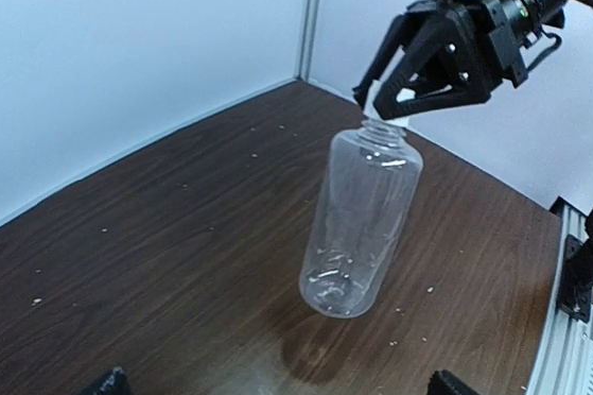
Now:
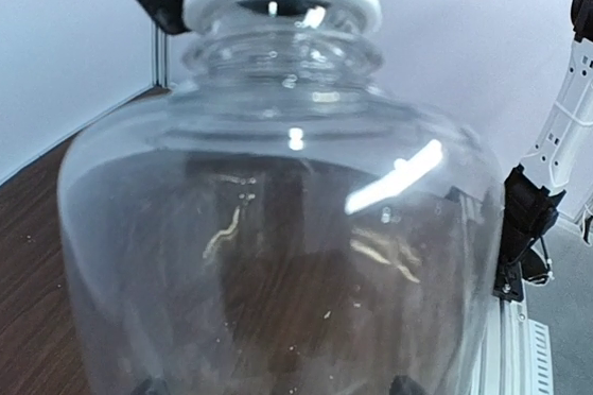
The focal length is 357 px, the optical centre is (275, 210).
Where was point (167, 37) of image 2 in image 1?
[313, 38]
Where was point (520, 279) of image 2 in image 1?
[590, 304]
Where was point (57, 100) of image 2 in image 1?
[215, 77]
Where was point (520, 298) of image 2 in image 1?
[586, 320]
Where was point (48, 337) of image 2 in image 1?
[197, 266]
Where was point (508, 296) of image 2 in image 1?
[577, 315]
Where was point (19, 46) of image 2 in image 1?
[191, 26]
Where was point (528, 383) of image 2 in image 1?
[578, 392]
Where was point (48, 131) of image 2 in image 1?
[203, 102]
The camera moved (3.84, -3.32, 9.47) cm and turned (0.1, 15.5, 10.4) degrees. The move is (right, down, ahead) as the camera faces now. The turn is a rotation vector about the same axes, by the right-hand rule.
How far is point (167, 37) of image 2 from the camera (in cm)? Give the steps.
In image 1: (313, 38)
Lens distortion: too large to triangulate
Depth ≈ 72.6 cm
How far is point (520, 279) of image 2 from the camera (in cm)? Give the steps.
In image 1: (590, 304)
Lens distortion: too large to triangulate
Depth ≈ 43.3 cm
